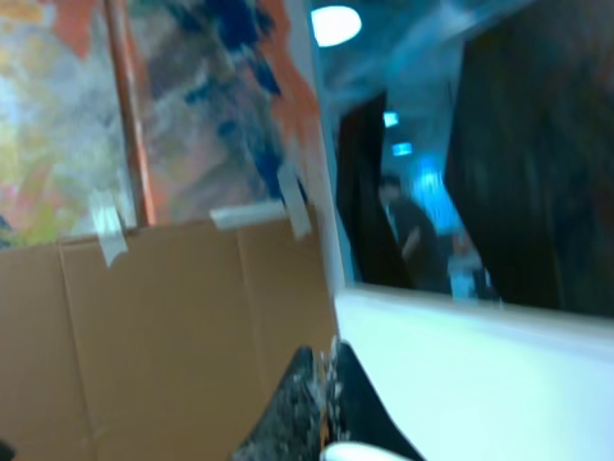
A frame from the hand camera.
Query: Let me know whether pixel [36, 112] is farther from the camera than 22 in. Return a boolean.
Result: true
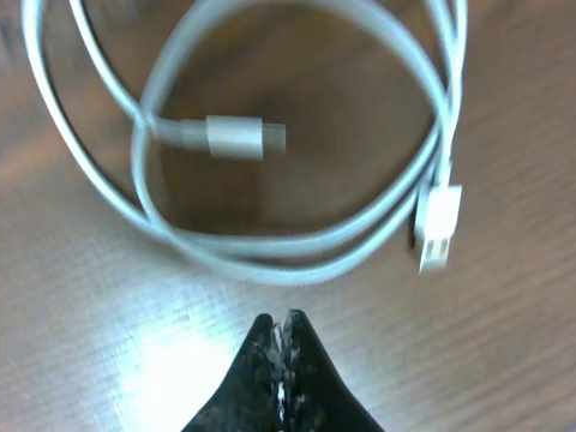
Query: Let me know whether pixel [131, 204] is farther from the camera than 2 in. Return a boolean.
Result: true
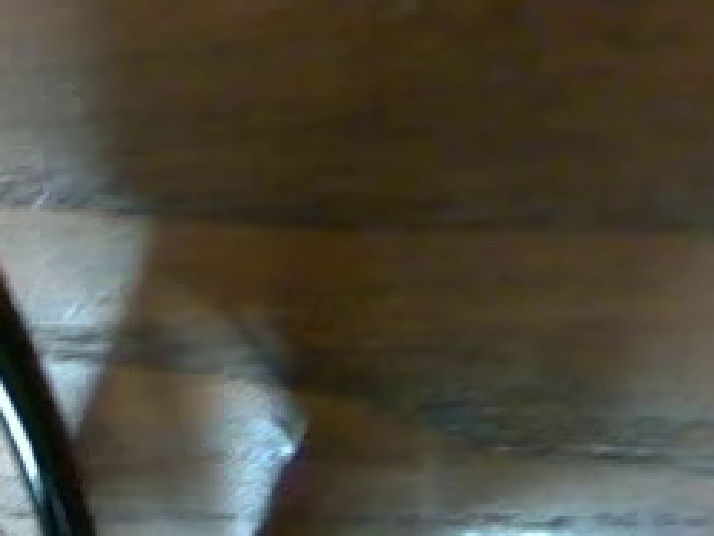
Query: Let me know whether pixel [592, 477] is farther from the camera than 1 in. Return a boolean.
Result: true
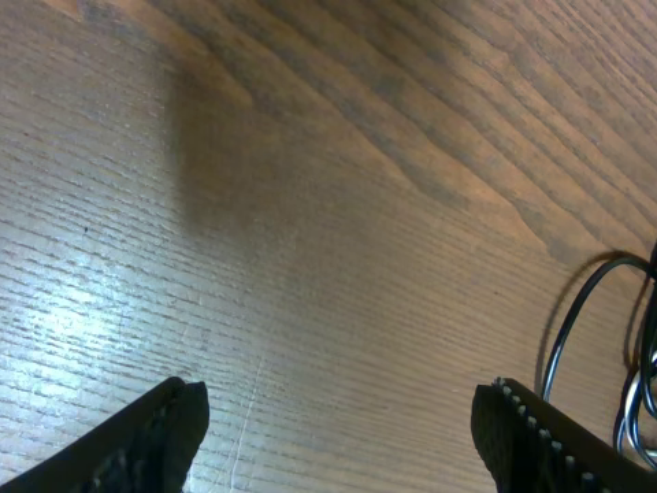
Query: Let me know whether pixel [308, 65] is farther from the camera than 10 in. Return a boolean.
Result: false
